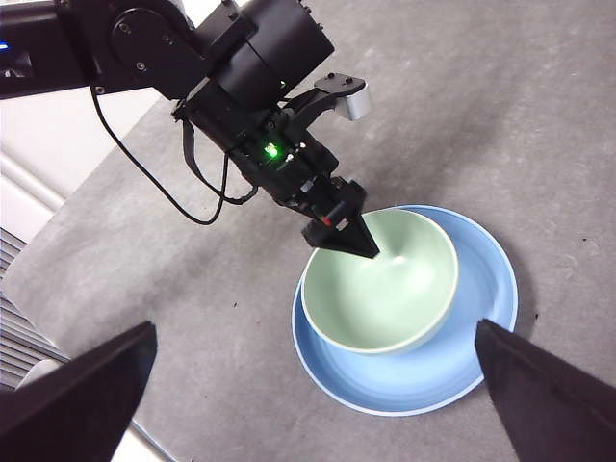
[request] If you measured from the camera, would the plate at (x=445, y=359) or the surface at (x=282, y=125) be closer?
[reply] surface at (x=282, y=125)
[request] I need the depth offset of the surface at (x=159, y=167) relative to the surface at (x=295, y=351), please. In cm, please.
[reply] 29.8
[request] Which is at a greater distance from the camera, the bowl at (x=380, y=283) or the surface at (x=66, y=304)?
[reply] surface at (x=66, y=304)
